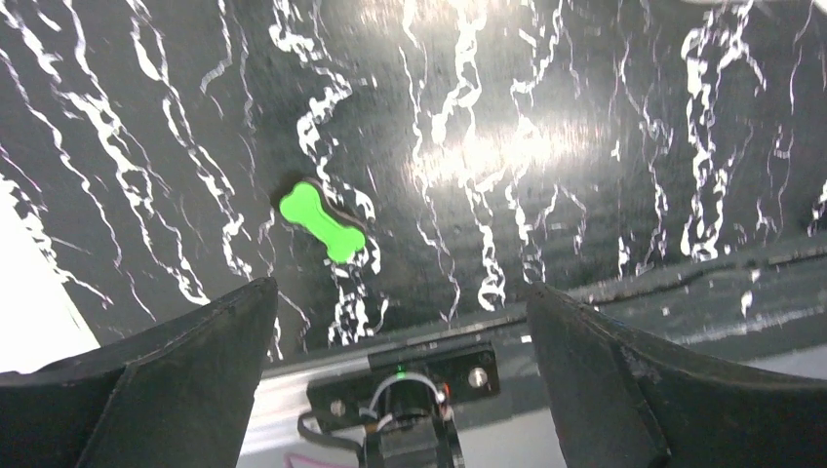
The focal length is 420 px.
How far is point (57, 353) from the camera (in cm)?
39.0
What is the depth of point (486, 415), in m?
0.472
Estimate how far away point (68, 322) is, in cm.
38.3
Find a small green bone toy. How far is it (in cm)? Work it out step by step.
Pixel: (302, 205)
Endpoints: (291, 192), (353, 254)
Apparent size = sqrt((353 - 291)**2 + (254 - 192)**2) = 88 px
Real size ~ 7.2 cm
Distance = focal length * real size / apparent size = 420 * 7.2 / 88 = 34.4 cm
